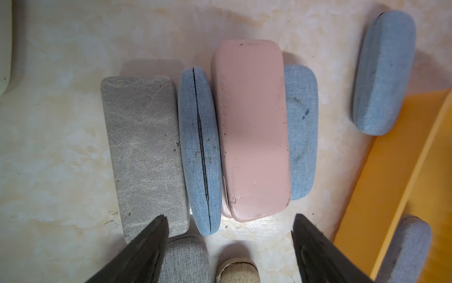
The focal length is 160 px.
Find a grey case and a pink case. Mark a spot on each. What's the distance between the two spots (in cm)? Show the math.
Grey case: at (139, 99), depth: about 14.7 cm
Pink case: at (247, 68), depth: about 13.9 cm
Difference across the image: about 10.3 cm
Depth difference = 14.7 - 13.9 = 0.8 cm
Distance = sqrt(difference across the image^2 + depth difference^2) = sqrt(10.3^2 + 0.8^2) = 10.3 cm
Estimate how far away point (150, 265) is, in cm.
7.7
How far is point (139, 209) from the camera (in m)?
0.157
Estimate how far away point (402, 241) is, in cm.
22.9
